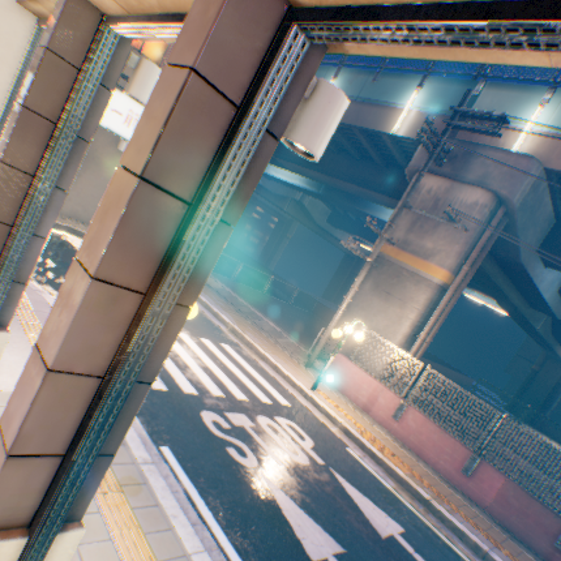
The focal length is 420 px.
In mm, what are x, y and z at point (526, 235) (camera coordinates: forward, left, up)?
(15088, -8807, 1517)

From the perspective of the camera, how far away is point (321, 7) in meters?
2.16

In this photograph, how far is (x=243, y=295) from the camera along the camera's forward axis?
823 inches

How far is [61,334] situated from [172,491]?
147 inches

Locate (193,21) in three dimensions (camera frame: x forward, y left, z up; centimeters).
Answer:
(224, 43, 127)

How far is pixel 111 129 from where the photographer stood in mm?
16794

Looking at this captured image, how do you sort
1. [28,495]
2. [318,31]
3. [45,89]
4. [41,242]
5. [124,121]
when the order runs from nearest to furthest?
[318,31]
[28,495]
[45,89]
[41,242]
[124,121]

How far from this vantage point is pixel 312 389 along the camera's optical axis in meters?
11.9

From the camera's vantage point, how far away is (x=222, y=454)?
6544mm

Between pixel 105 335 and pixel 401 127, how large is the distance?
17.6 metres

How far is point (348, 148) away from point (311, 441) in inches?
687

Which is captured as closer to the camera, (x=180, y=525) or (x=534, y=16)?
(x=534, y=16)

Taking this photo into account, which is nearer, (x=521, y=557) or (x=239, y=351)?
(x=521, y=557)

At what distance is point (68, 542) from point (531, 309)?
25.6 meters

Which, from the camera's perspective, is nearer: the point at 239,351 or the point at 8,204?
the point at 8,204

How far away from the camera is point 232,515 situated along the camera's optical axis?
17.1 ft

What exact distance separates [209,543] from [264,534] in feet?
3.07

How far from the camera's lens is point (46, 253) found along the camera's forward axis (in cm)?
1195

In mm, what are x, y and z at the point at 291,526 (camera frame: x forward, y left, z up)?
(5636, -162, -3551)

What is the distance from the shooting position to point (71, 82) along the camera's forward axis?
4.34 meters

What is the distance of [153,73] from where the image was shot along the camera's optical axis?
188 inches

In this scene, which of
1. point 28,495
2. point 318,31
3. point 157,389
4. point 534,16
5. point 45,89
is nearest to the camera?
point 534,16

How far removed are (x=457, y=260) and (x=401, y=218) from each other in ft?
8.70
